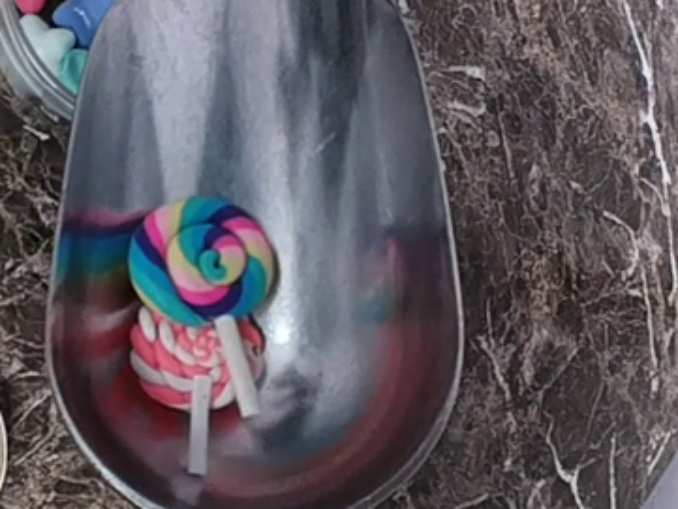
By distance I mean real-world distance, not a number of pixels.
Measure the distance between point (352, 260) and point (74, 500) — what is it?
0.514 feet

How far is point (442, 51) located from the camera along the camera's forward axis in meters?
0.265

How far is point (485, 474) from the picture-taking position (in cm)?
32.1

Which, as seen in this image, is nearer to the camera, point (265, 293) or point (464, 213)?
point (265, 293)

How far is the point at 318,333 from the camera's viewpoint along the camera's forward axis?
0.101 metres

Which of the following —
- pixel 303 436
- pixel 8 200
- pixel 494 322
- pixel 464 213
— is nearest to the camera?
pixel 303 436

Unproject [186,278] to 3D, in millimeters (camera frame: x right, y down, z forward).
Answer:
(-24, 4, 98)

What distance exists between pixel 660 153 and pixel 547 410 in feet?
0.601

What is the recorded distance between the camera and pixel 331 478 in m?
0.087

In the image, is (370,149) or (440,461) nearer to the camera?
(370,149)

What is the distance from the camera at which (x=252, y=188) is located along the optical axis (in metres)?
0.107

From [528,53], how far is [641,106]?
0.118 metres

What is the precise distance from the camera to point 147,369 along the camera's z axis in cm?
9.4

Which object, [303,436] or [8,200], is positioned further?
[8,200]

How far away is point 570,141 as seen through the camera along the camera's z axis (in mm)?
324

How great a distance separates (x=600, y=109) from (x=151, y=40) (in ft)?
0.978

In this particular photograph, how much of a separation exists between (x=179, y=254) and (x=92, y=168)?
1.9 centimetres

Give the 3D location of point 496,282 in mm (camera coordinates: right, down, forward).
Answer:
(76, 13, 302)

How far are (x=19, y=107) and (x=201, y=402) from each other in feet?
0.415

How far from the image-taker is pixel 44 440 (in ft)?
0.621

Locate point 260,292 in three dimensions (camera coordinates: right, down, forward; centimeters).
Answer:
(-1.3, 0.6, 10.2)

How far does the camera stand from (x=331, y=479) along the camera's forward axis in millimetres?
87

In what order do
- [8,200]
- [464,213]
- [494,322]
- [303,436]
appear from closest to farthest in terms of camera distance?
[303,436]
[8,200]
[464,213]
[494,322]
